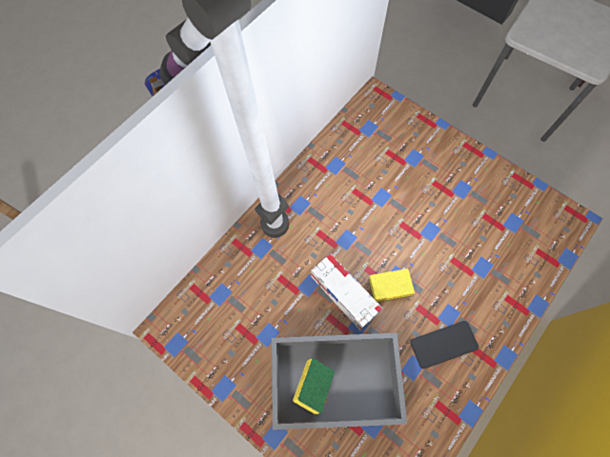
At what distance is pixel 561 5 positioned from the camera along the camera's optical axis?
1931 millimetres

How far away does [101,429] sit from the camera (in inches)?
68.96

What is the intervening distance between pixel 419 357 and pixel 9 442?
1689 mm

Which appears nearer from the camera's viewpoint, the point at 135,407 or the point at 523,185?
the point at 523,185

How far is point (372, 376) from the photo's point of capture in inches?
42.43

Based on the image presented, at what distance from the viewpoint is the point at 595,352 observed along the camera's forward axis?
4.489 feet

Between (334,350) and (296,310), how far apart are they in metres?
0.139

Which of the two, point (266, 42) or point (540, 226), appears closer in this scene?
point (266, 42)

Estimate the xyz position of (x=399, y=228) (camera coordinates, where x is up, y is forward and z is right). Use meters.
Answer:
(0.001, 1.222, 0.266)

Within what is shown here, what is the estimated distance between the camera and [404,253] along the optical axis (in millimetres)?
1195

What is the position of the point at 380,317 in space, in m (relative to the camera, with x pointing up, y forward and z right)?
(-0.231, 1.133, 0.197)

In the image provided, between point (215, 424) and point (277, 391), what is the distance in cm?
88.8

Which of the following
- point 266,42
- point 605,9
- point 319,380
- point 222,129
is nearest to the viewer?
point 266,42

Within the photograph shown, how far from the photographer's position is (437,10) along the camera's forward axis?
2.537 meters

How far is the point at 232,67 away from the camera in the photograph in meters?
0.634

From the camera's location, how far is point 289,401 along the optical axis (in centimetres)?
105.9

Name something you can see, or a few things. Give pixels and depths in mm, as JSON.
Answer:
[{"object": "box", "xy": [345, 291], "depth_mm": 1092}, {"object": "sponge", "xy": [391, 286], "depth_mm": 1125}, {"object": "phone", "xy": [444, 345], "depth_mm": 1098}]

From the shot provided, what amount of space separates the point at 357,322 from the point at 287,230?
0.321 m
